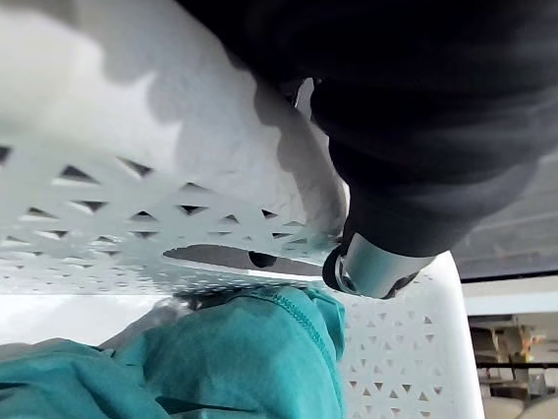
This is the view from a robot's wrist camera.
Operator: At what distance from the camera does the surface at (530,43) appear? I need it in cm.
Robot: I'd say 3.9 cm.
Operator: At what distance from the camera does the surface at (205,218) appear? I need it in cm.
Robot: I'd say 7.7 cm.
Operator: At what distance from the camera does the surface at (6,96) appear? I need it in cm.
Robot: I'd say 3.9 cm.
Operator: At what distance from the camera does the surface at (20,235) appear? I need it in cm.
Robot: I'd say 7.9 cm.
